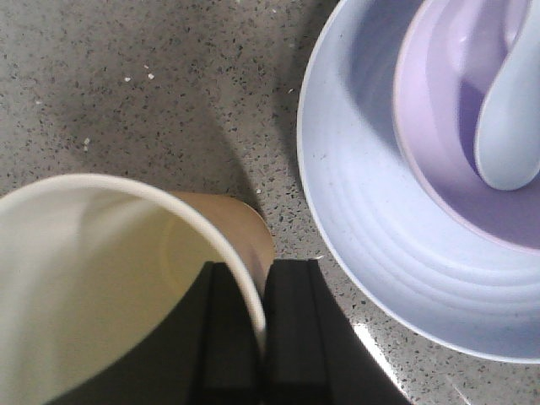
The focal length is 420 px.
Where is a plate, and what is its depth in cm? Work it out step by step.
Position in the image: (464, 290)
Opposite edges: (326, 22), (482, 357)
Size in pixels = sqrt((482 - 326)**2 + (357 - 22)**2) = 370 px
True size ~ 18.3 cm
Distance from the camera = focal length * true size / size in pixels = 420 * 18.3 / 370 = 20.8 cm
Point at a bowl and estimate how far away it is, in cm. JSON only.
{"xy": [456, 45], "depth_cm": 21.3}
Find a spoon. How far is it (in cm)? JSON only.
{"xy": [507, 137], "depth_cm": 21.3}
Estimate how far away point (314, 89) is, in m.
0.211
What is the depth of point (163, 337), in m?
0.074
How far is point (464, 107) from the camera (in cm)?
21.6
